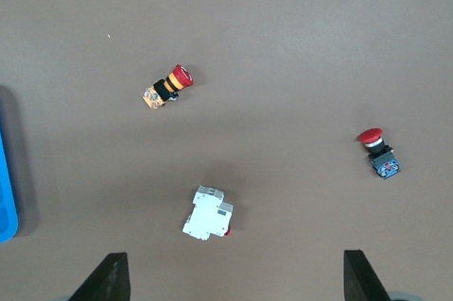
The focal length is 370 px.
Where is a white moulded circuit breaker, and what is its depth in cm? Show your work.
Location: (211, 217)
Edge pixels: (202, 239), (219, 191)
Size in the image = √((219 - 202)² + (239 - 191)²) = 51 px
True size ≈ 8.2 cm
Depth = focal length · true size / size in the image = 370 · 8.2 / 51 = 59.5 cm
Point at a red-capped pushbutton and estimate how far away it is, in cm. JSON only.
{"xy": [370, 137], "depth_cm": 57.4}
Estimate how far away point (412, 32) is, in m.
0.578
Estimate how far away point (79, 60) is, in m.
0.589
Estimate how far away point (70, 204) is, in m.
0.624
